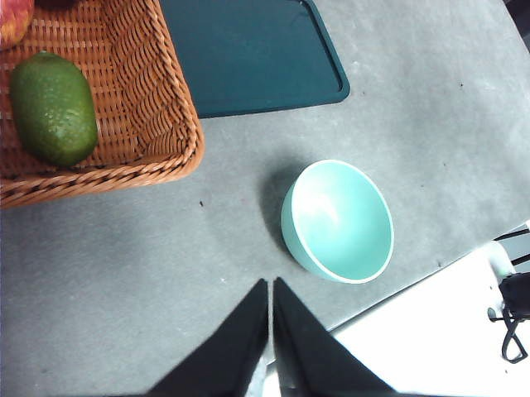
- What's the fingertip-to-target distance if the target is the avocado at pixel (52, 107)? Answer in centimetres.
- 20.9 cm.
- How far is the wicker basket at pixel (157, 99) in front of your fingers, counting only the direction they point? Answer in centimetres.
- 21.9 cm.
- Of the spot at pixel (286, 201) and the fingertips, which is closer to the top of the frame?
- The spot at pixel (286, 201).
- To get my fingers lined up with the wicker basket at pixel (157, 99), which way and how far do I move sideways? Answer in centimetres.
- Left 9.6 cm.
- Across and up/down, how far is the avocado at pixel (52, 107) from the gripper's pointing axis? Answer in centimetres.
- Left 14.3 cm, then up 4.0 cm.
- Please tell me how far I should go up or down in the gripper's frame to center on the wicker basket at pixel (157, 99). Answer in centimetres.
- Up 3.9 cm.
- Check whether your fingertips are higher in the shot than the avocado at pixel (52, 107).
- No.
